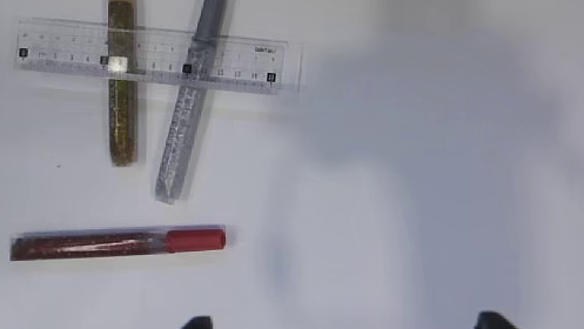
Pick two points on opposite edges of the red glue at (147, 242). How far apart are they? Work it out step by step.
True size: about 13.2 cm
Edge pixels: (10, 248), (225, 240)
Size in the image = sqrt((225 - 10)^2 + (248 - 240)^2) = 215 px
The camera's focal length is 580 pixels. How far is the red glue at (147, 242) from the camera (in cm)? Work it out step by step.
Depth = focal length * true size / size in the image = 580 * 13.2 / 215 = 35.6 cm
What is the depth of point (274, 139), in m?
0.35
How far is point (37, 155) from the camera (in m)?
0.36
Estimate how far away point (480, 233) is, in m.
0.35
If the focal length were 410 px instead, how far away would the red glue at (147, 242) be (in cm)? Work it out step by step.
Depth = focal length * true size / size in the image = 410 * 13.2 / 215 = 25.2 cm
